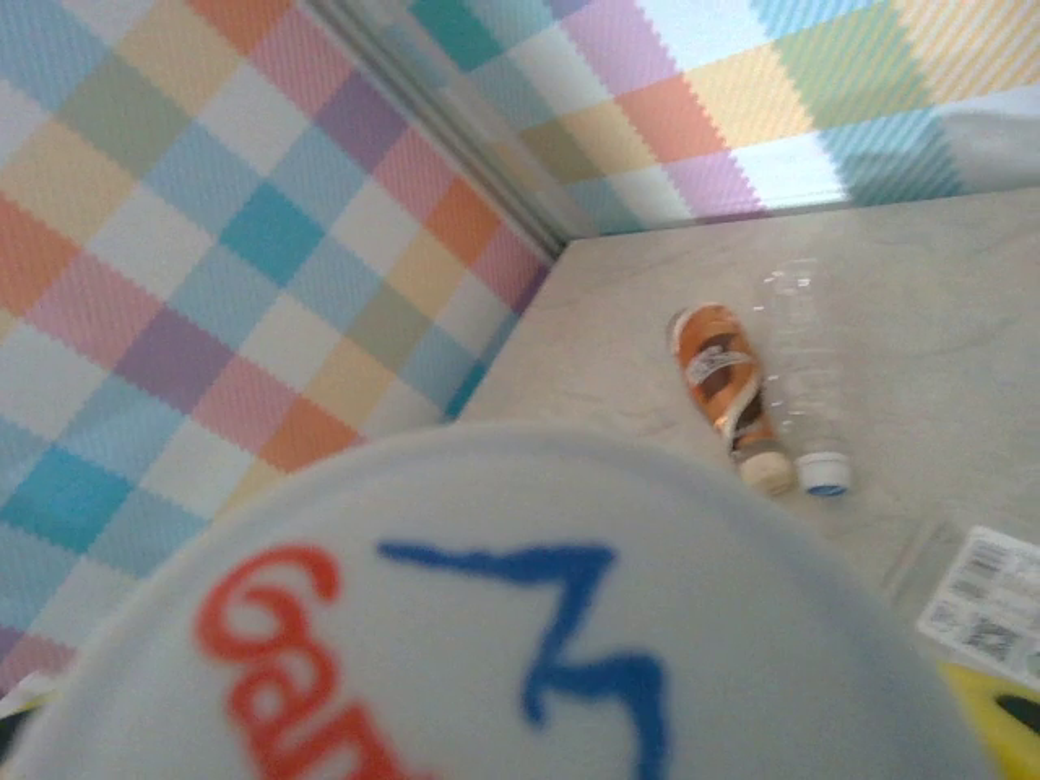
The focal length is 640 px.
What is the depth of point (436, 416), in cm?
86.2
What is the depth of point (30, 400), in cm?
61.3
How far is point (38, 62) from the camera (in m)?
0.58
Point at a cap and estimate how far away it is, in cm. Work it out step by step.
Position in the image: (824, 472)
Opposite edges: (823, 452), (823, 494)
Apparent size = 494 − 452 = 42 px
Real size ≈ 2.7 cm
Distance = focal length × real size ÷ apparent size = 640 × 2.7 ÷ 42 = 41.1 cm
